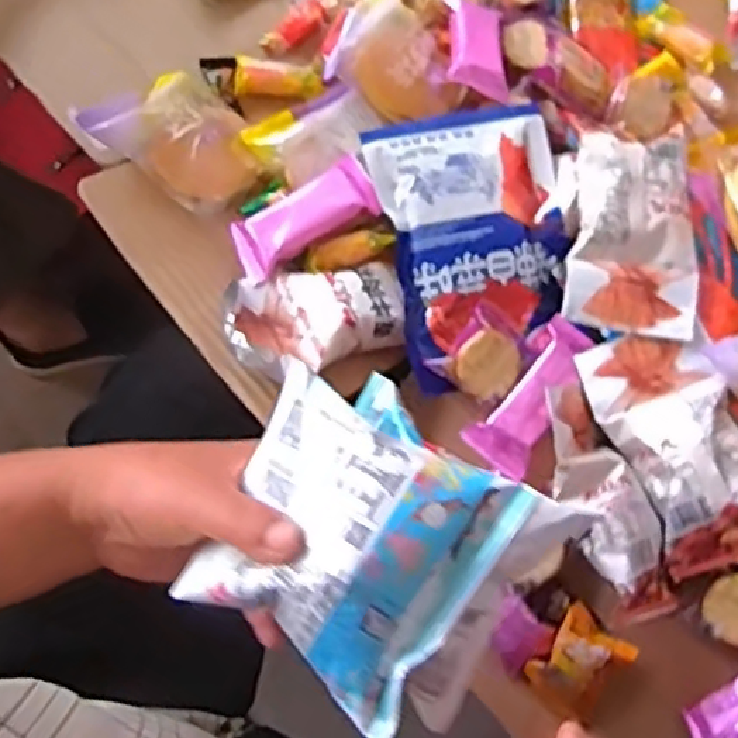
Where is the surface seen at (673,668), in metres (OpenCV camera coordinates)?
(0.181, 0.177, 0.498)

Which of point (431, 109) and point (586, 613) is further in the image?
point (431, 109)

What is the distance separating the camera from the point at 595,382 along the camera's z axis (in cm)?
50.9

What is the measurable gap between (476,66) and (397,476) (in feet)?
1.058

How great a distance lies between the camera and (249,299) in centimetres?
52.4

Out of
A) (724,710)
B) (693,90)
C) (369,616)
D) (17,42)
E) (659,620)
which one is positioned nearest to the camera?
(369,616)

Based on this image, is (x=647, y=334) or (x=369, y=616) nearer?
(x=369, y=616)

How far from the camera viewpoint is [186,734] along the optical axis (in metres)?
0.351

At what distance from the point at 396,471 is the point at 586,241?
0.734 ft

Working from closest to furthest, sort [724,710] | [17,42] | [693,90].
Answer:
[724,710]
[693,90]
[17,42]

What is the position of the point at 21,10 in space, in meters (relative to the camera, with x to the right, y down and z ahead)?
(-0.265, -0.274, 0.662)

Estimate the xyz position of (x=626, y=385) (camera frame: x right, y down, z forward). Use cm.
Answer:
(15.1, 1.0, 50.0)

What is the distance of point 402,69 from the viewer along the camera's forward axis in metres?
0.551

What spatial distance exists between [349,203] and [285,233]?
0.045 meters

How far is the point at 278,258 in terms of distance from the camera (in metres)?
0.526

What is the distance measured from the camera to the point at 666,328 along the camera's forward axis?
49.5 cm

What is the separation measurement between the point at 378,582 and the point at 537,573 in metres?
0.188

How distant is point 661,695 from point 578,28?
0.441 meters

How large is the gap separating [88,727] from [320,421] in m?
0.149

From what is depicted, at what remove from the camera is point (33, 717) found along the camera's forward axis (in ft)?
0.964

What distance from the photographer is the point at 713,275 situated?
1.654ft

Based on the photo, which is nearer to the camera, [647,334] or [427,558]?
[427,558]

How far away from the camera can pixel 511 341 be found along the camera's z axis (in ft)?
1.697
